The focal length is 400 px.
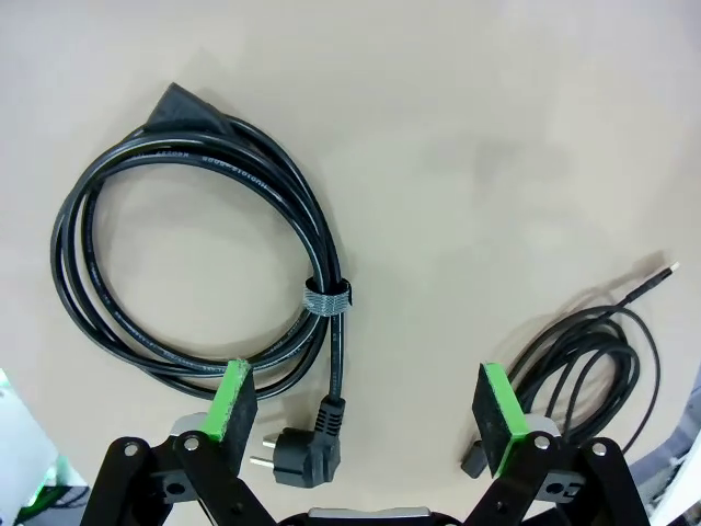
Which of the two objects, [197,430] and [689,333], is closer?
[197,430]

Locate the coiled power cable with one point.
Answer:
[196, 274]

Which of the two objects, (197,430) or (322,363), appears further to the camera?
(322,363)

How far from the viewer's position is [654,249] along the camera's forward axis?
0.222 metres

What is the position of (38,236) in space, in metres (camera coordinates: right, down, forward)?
(-0.172, -0.021, 0.169)

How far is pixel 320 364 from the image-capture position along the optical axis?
0.722 ft

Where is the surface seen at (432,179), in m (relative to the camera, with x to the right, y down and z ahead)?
(0.039, -0.046, 0.187)

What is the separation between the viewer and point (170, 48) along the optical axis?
0.146 metres

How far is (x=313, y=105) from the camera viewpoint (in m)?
0.166

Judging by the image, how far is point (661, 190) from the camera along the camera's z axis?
0.673 ft

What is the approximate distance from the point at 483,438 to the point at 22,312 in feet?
0.848

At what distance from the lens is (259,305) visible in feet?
0.661

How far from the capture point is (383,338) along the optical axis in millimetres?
219

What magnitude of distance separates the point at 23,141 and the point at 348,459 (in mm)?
283

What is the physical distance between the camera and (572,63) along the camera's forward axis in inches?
6.64

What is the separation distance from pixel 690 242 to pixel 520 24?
0.708 ft

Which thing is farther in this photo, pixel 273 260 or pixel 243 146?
pixel 273 260

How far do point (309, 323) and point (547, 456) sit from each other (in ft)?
0.425
